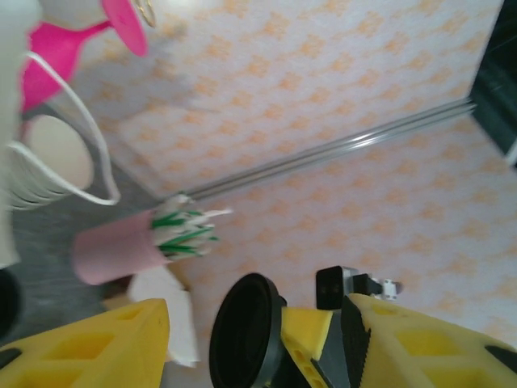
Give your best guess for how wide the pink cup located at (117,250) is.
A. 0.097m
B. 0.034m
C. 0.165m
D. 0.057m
A
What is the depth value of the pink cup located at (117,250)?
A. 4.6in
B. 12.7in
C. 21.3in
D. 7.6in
C
